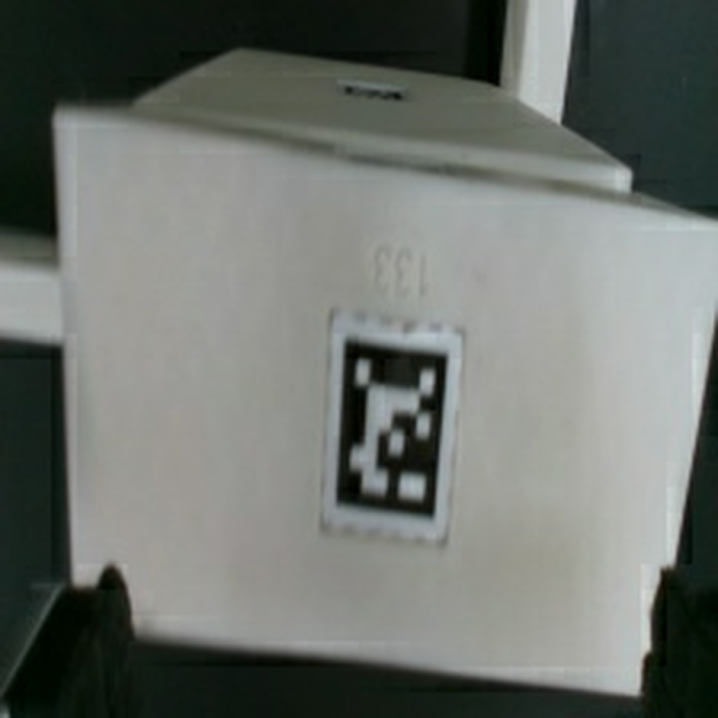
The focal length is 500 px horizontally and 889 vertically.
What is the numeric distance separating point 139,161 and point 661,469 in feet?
0.34

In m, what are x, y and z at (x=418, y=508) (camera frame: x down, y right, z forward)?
(0.017, 0.011, 0.102)

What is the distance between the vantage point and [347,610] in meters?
0.10

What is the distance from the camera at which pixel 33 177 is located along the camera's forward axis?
24.8 centimetres

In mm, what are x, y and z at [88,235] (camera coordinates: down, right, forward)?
(-12, -49, 90)

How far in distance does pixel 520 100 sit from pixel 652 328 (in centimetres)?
13.5

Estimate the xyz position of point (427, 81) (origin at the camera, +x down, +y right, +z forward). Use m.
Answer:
(-0.068, 0.028, 0.226)

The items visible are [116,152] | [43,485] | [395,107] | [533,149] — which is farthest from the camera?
[43,485]

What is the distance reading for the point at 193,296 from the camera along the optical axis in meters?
0.09

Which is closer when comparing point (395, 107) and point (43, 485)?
point (395, 107)

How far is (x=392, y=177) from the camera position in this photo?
9.0 centimetres

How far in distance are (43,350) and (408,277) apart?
0.24 metres

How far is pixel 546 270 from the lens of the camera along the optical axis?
0.09 metres

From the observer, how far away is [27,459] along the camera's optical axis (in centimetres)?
26.7

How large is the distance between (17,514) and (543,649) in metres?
0.28

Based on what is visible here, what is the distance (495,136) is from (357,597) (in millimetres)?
80

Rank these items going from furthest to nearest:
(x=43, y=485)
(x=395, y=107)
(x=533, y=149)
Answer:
(x=43, y=485)
(x=395, y=107)
(x=533, y=149)

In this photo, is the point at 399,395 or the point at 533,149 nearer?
the point at 399,395

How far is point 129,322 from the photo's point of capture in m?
0.09

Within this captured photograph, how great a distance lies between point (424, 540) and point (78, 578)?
6.9 centimetres

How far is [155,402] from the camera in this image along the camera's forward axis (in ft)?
0.31

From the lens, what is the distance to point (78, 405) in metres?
0.10

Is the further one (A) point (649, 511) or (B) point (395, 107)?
(B) point (395, 107)
